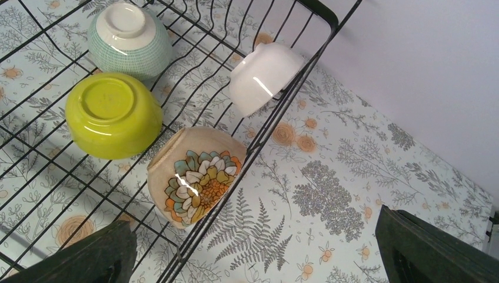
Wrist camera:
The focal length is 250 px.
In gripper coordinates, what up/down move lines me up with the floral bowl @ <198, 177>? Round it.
down: 0.05 meters
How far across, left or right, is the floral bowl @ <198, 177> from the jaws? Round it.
left: 0.05 meters
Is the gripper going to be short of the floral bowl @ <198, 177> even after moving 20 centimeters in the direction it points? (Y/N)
N
